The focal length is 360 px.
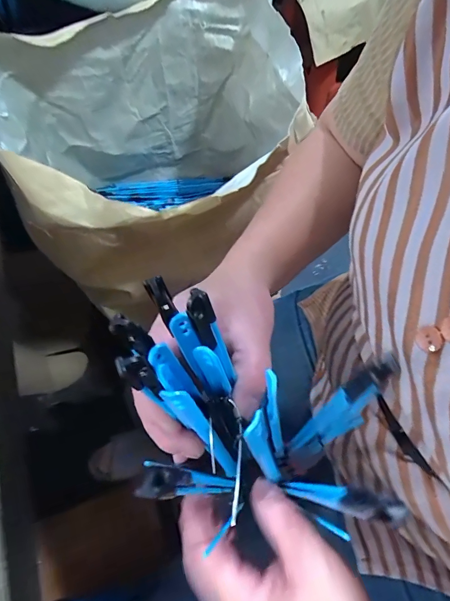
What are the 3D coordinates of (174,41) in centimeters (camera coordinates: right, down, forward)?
(-7.5, -40.3, 57.3)

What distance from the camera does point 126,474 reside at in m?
0.742

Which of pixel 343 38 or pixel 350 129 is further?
pixel 343 38

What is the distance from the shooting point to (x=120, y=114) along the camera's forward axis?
0.660 meters

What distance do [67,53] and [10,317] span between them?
1.519 ft

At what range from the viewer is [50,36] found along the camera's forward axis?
52.4 centimetres

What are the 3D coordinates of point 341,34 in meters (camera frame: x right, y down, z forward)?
(0.368, -0.830, 1.101)

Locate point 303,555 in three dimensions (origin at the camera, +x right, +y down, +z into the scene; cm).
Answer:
(4.4, 14.0, 19.3)

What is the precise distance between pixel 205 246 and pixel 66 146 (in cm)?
34.3

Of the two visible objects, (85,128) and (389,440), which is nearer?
(389,440)

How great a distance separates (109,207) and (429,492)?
0.345 m

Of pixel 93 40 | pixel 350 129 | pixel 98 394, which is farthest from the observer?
pixel 98 394

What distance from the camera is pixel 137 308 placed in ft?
1.910

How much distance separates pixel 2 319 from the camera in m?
0.723

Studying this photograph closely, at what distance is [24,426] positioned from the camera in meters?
0.901

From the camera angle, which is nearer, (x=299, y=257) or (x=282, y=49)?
(x=299, y=257)

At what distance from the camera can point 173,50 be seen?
58.5cm

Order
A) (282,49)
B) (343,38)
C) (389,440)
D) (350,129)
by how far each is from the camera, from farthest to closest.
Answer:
(343,38) → (282,49) → (350,129) → (389,440)

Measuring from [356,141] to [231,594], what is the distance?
0.302m

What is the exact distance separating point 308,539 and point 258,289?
14.7 cm

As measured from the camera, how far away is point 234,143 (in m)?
0.802

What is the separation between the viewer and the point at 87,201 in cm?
35.6

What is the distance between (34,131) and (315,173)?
0.528 m
